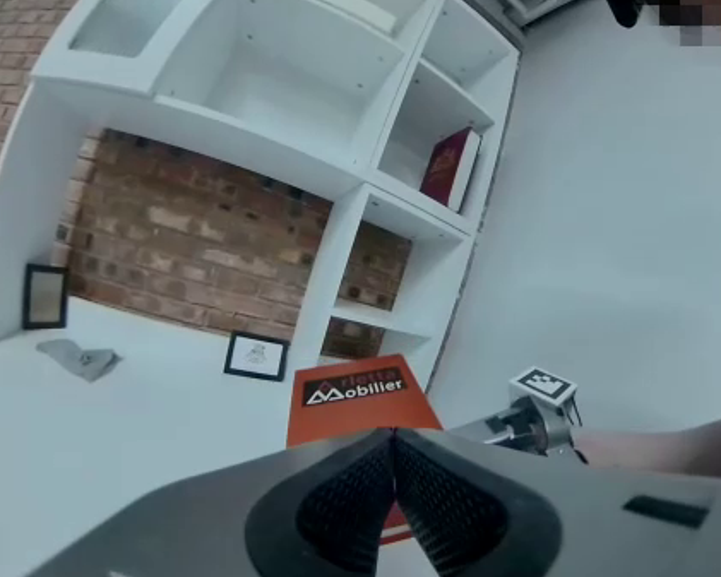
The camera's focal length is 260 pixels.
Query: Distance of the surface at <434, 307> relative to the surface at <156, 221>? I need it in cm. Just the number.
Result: 76.9
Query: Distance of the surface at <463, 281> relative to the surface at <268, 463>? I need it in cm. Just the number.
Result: 104.7
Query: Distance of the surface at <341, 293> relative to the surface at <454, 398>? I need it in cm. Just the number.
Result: 58.7
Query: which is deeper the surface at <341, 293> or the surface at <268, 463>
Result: surface at <341, 293>
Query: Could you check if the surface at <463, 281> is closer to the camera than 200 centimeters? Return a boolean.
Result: true
